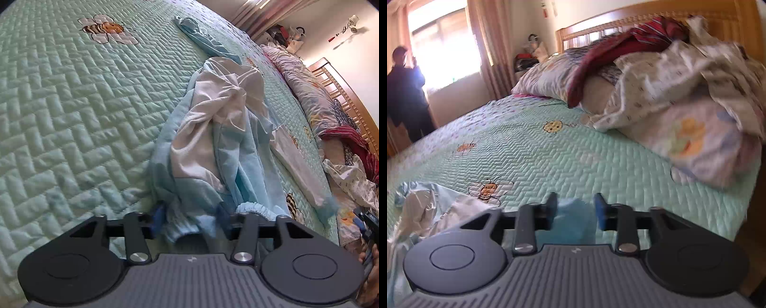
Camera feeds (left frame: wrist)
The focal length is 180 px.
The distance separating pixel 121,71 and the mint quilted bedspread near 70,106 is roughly 4 inches.
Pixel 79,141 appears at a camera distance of 6 inches.
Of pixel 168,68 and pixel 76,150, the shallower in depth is pixel 76,150.
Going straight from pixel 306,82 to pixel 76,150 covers 53 inches.
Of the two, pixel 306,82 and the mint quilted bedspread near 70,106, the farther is pixel 306,82.
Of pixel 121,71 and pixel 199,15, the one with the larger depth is pixel 199,15.
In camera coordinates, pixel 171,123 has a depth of 7 inches.
